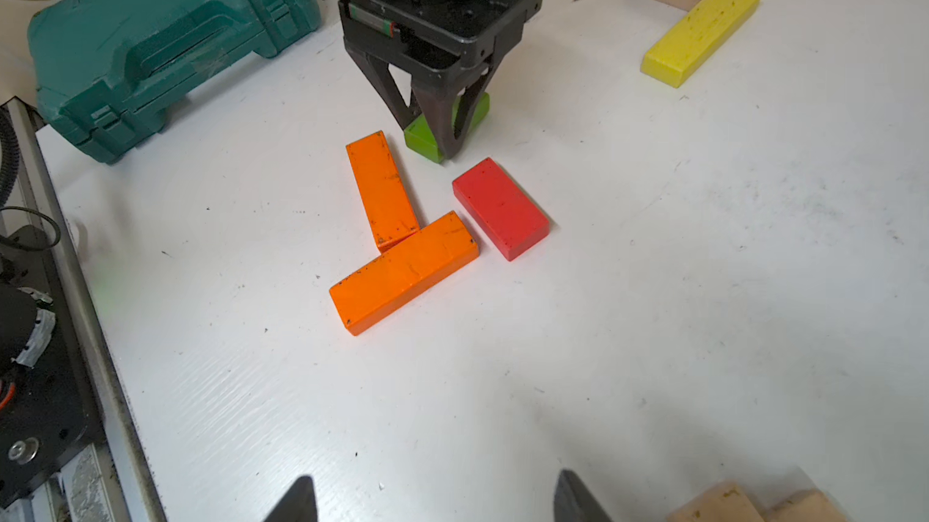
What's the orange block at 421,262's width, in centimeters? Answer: 3.1 centimeters
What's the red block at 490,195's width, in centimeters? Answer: 3.3 centimeters
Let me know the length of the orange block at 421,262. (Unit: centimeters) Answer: 8.8 centimeters
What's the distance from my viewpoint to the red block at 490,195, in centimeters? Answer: 25.3 centimeters
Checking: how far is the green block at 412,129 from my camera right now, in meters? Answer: 0.283 meters
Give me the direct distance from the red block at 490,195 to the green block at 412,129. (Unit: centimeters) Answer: 7.4 centimeters
